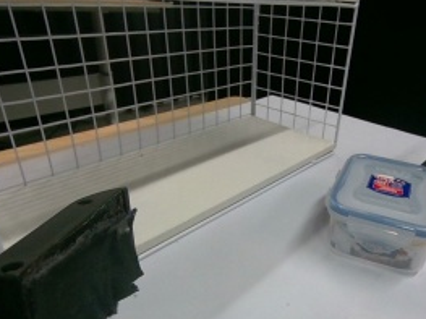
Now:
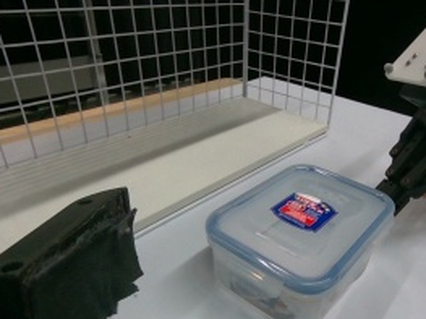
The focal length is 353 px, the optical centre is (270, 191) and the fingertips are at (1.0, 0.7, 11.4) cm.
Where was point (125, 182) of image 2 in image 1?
[138, 199]
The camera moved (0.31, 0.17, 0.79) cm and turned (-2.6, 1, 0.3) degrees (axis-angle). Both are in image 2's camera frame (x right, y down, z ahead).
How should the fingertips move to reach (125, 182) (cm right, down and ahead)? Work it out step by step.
In image 1: (138, 199)
Lens distortion: small
With the camera's turn undone = (138, 199) rotated by (2.6, -1, -0.3) degrees = (131, 184)
Disparity in x = 131 - 125 = 6 px, too small to triangulate
Depth by eye ≈ 32.3 cm
Right of the camera ≈ -13.4 cm
Down from the camera ≈ -0.9 cm
Offset = (right, down, depth) - fingertips = (-13.4, -0.9, 32.3) - (1.0, 0.7, 11.4) = (-14.4, -1.6, 20.9) cm
Between the fingers? no
